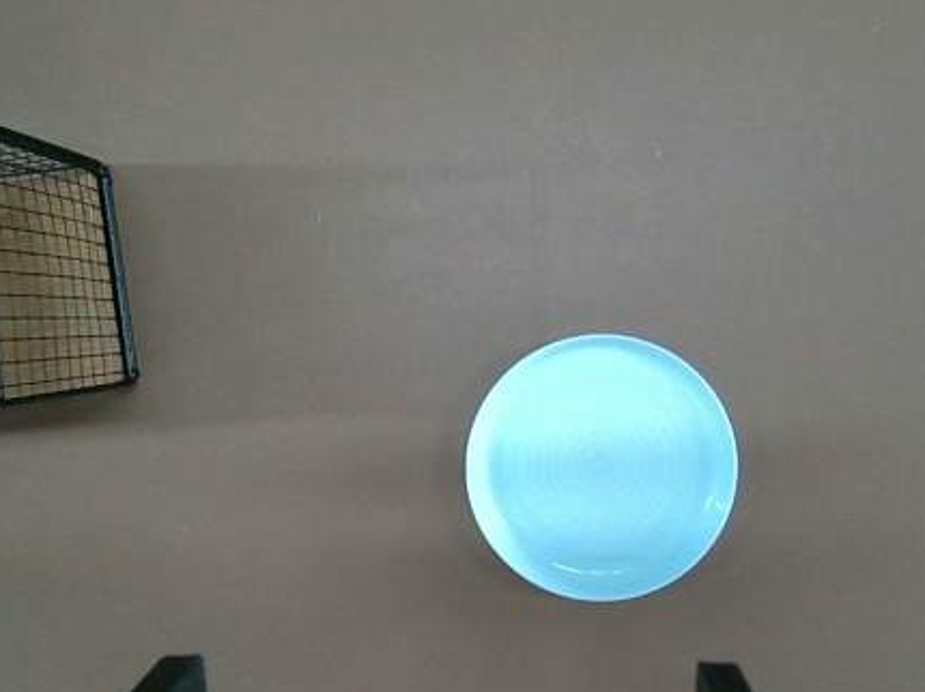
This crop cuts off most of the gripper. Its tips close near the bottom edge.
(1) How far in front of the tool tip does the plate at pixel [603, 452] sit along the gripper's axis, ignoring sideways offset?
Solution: Estimated 41.6 centimetres.
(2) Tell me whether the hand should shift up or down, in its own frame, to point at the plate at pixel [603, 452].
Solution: It's down.
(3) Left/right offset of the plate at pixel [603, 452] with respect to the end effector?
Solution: Something like 7.6 centimetres to the right.
